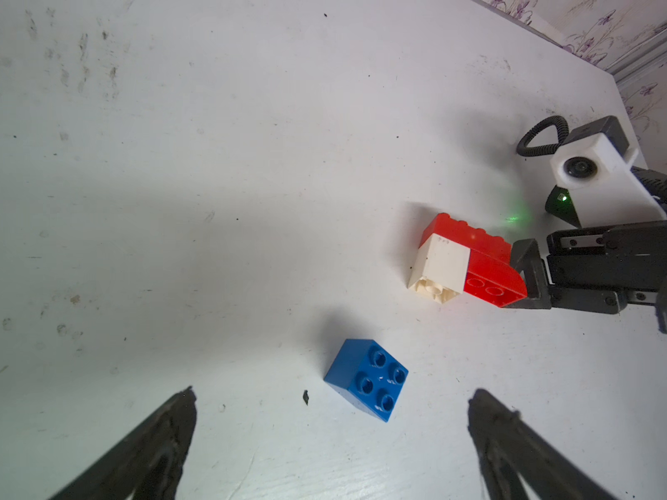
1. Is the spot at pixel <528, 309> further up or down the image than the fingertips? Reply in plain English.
The spot at pixel <528, 309> is further up in the image.
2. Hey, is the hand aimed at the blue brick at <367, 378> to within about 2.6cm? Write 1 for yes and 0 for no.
0
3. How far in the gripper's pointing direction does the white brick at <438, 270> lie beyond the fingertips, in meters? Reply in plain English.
Along the gripper's pointing direction, the white brick at <438, 270> lies ahead of the fingertips by 0.13m.
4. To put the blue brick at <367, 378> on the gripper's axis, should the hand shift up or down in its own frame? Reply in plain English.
In the tool frame, the vertical direction toward the blue brick at <367, 378> is down.
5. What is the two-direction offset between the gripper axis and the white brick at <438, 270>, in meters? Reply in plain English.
To center the white brick at <438, 270> on the tool axis, the gripper moves 0.09m right and 0.03m down.
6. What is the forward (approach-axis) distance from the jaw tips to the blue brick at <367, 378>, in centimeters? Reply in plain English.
For the fingertips to be even with the blue brick at <367, 378>, the arm must advance 5cm.
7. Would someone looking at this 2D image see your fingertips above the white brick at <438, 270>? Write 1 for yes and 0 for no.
0.
